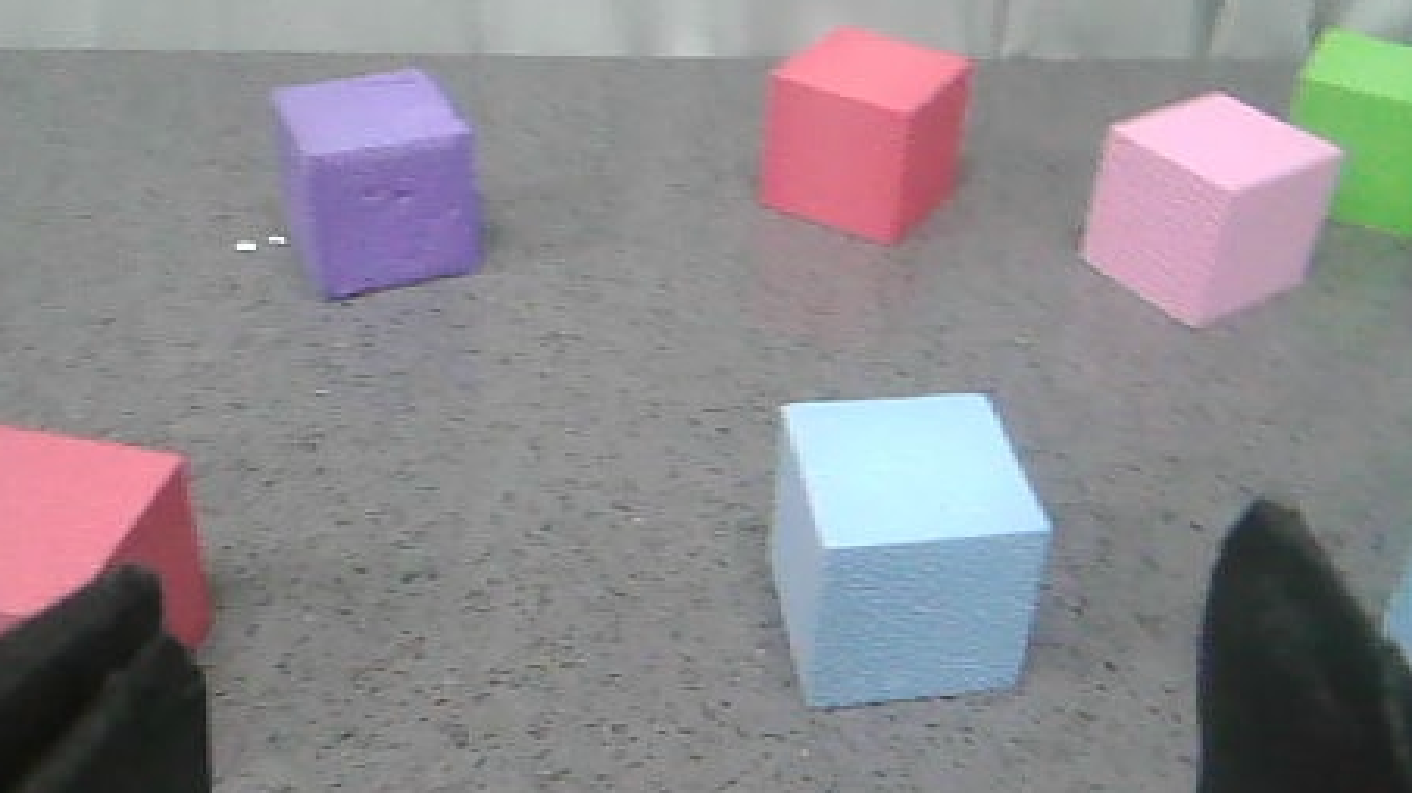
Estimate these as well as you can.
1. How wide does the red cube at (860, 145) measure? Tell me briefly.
80 millimeters, roughly.
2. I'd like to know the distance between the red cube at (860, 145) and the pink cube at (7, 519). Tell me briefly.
It's about 341 millimeters.
